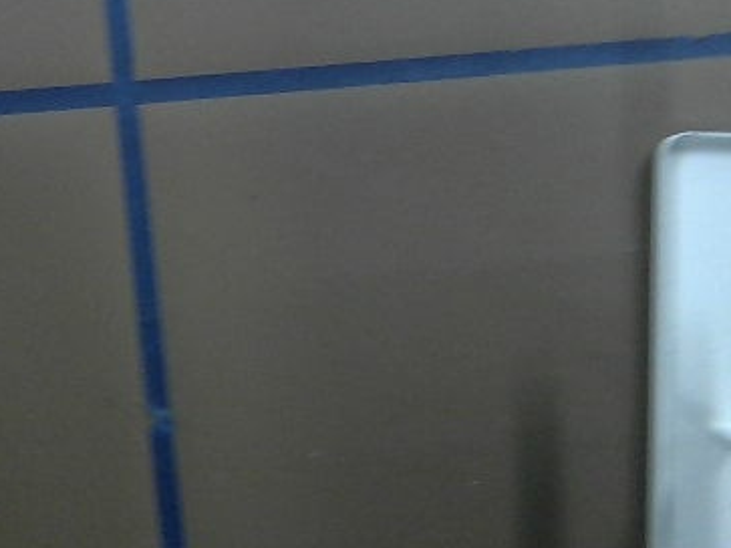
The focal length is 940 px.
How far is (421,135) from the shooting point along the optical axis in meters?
0.38

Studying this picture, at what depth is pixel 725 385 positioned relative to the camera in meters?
0.40

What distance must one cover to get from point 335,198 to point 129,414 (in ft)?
0.40

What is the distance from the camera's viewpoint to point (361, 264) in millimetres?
387

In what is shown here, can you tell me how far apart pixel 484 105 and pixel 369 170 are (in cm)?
5.4

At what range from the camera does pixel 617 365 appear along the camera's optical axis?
0.40 m

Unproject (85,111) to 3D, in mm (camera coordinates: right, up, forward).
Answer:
(-115, 67, 376)

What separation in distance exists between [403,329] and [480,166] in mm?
74

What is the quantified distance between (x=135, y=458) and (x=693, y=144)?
0.26 m

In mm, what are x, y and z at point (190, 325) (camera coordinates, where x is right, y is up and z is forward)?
(-72, -21, 386)

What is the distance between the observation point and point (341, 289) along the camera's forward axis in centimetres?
38.8

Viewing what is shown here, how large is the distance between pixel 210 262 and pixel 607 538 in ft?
0.66

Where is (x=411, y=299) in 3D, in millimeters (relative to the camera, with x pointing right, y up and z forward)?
(19, -10, 389)

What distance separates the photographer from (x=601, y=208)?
39.0cm

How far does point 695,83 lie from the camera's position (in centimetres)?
38.7

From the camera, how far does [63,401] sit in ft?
1.27

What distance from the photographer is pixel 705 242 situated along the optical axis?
15.42 inches

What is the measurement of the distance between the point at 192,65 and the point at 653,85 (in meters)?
0.19
